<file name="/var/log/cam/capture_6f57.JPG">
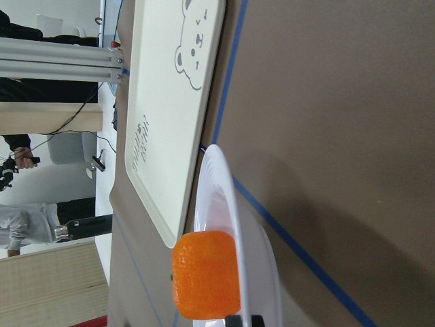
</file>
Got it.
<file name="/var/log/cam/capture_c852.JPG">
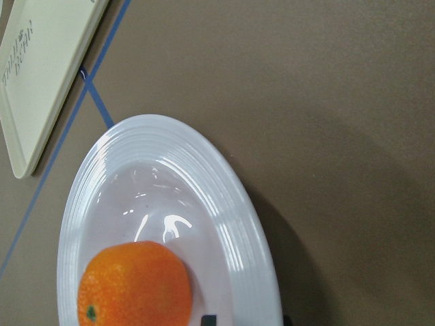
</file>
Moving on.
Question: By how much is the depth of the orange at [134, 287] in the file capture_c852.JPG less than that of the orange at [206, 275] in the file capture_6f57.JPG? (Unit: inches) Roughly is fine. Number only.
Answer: 1

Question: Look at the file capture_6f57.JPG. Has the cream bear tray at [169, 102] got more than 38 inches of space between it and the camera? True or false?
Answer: false

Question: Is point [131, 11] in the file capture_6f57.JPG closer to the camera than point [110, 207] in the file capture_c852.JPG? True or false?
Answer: false

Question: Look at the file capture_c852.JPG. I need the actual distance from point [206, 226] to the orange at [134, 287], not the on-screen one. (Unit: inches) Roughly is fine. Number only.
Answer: 2

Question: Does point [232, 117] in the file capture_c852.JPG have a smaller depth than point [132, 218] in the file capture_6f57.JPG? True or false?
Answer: true

